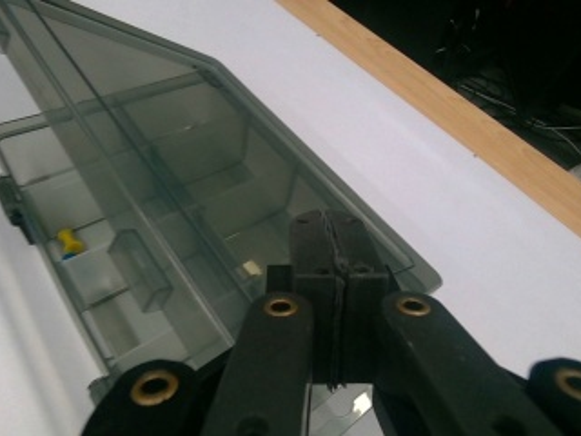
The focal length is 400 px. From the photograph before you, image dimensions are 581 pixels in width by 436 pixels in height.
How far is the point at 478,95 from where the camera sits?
1720 mm

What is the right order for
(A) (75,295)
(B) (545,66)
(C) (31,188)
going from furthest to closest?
1. (B) (545,66)
2. (C) (31,188)
3. (A) (75,295)

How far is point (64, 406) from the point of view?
0.17 m

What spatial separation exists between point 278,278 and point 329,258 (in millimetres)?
12

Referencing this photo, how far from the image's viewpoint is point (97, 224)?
223 millimetres

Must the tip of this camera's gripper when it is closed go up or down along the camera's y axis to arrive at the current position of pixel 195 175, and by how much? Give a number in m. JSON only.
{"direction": "up", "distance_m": 0.033}

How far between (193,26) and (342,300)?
371 mm

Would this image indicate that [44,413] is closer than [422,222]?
Yes

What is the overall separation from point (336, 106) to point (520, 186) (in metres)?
0.17

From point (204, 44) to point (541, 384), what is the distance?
37.1cm

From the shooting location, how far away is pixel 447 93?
0.42 meters

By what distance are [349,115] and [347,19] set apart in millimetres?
223

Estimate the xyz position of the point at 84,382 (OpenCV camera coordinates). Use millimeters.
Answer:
(-91, 73, 174)

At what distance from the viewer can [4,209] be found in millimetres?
187

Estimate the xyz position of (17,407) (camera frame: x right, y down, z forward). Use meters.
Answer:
(-0.114, 0.080, 0.164)

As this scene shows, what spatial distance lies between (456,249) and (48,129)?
10.08 inches

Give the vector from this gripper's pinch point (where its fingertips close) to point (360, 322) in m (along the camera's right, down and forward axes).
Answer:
(0.005, 0.014, -0.033)

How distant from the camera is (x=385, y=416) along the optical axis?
7.2 centimetres

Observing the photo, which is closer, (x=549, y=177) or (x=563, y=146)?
(x=549, y=177)

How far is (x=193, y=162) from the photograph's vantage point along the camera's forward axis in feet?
0.79

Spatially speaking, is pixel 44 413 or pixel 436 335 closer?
pixel 436 335

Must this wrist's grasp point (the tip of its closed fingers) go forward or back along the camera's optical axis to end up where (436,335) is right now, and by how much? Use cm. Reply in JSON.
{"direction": "back", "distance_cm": 4.9}

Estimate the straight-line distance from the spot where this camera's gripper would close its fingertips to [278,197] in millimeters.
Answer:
125

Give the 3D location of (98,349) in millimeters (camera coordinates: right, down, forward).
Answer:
(-69, 48, 142)

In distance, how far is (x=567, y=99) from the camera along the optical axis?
169.1cm

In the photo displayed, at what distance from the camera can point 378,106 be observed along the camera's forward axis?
1.127 feet

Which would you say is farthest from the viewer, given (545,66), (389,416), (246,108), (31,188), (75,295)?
(545,66)
